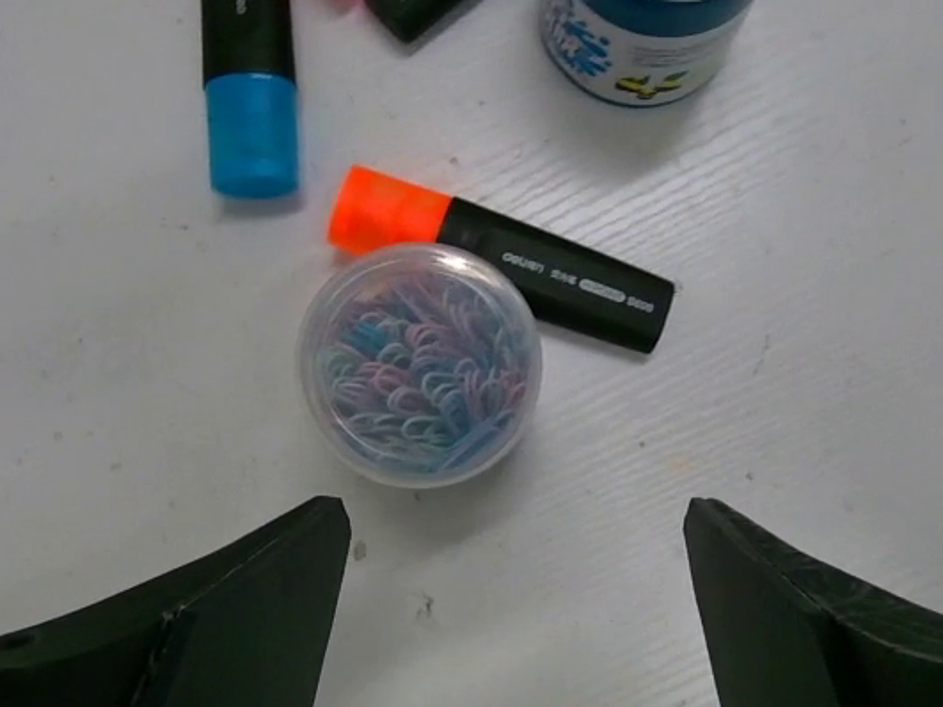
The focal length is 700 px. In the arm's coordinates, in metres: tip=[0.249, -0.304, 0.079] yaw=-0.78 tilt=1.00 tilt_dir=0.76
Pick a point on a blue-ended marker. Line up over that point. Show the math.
Blue-ended marker: pixel (249, 91)
Where the gripper would land: (512, 512)
Gap right in the image ≈ -0.077 m
Gap up in the image ≈ 0.123 m
Image right, in the arm's axes = (cos(yaw), sin(yaw)) = (cos(-0.78), sin(-0.78)) = (0.711, -0.703)
Image up, in the arm's axes = (-sin(yaw), cos(yaw)) = (0.703, 0.711)
Move = gap right × image right + gap up × image up = -0.077 × (0.711, -0.703) + 0.123 × (0.703, 0.711) = (0.032, 0.142) m
Goal = tip + move = (0.249, -0.304) + (0.032, 0.142) = (0.281, -0.162) m
Distance to move = √(0.032² + 0.142²) = 0.146 m
Lined up already (within 0.02 m)? 0.146 ≥ 0.02, so no
